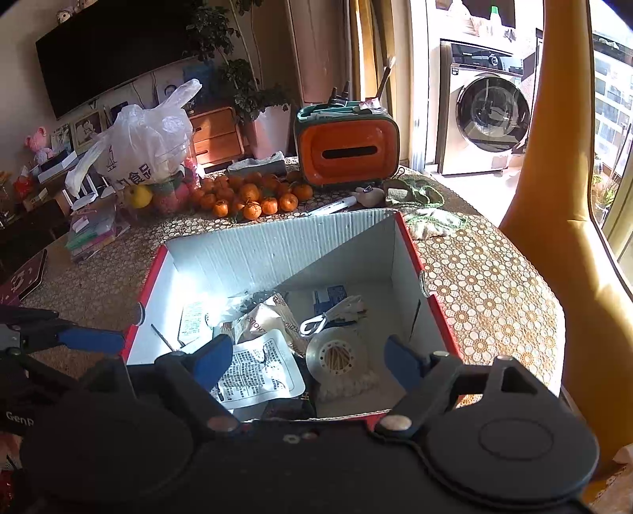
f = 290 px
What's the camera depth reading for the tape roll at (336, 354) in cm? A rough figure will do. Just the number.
28
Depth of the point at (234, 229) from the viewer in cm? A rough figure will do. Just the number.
32
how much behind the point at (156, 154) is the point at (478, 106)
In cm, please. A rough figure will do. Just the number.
81
